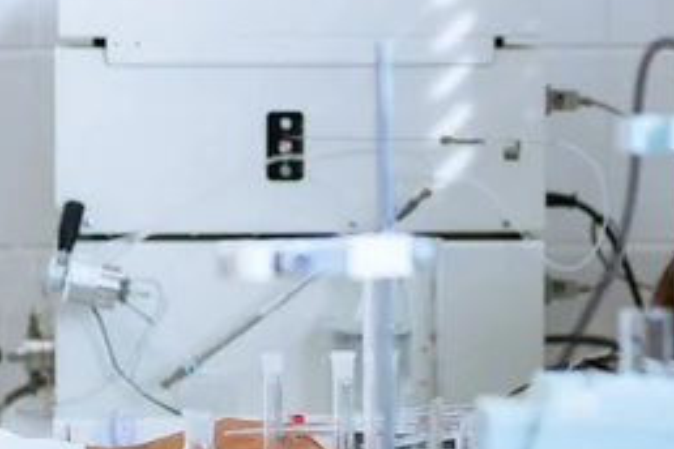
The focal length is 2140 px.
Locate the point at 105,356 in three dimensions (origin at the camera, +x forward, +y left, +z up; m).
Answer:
(2.34, 0.25, -0.14)

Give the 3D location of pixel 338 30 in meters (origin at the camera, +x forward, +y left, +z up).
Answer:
(2.35, 0.00, 0.21)

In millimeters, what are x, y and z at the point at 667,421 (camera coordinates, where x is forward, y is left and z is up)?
(1217, -189, -113)

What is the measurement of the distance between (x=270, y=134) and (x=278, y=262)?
104cm

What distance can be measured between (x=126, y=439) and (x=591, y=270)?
0.92m

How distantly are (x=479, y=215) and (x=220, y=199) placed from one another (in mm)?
286

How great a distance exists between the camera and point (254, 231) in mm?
2351

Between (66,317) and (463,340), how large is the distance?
1.44 feet

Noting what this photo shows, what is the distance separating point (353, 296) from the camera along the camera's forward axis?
235 centimetres

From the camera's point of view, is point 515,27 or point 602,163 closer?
point 515,27

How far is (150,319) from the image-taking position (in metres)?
2.35

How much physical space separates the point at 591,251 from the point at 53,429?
33.4 inches

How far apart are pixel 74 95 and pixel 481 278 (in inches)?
19.4

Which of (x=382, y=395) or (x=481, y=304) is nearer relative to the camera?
(x=382, y=395)

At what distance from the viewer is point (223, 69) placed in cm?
235

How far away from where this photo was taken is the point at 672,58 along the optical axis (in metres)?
2.83

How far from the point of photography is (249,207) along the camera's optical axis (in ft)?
7.71

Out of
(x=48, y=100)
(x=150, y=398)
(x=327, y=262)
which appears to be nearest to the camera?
(x=327, y=262)

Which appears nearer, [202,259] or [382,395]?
[382,395]

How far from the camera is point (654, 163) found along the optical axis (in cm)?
279

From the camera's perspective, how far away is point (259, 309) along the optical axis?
2346 mm

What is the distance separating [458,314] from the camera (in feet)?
7.81

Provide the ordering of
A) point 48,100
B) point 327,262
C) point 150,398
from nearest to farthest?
1. point 327,262
2. point 150,398
3. point 48,100
